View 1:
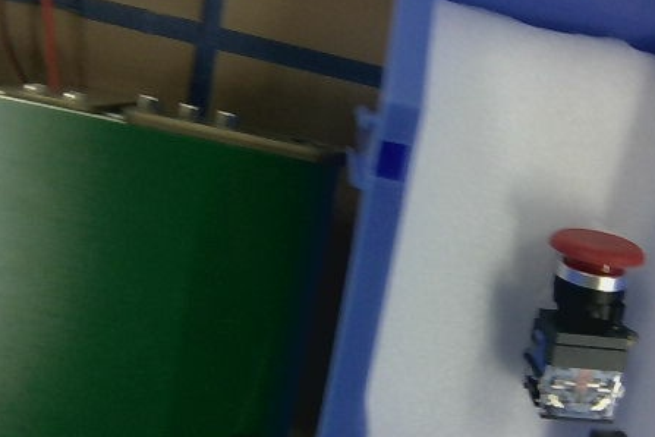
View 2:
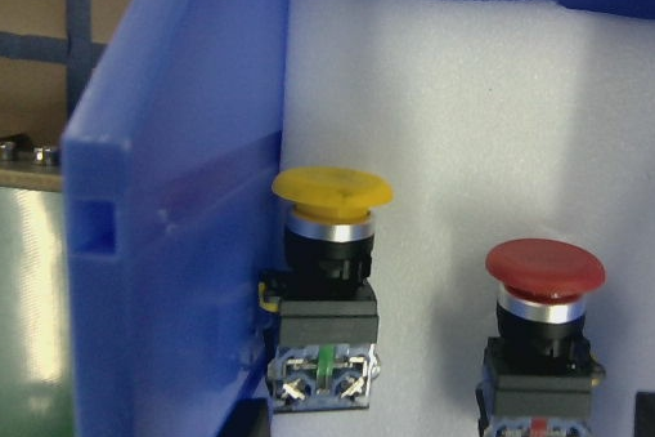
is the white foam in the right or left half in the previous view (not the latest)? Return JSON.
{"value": "right"}
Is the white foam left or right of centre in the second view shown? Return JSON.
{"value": "right"}
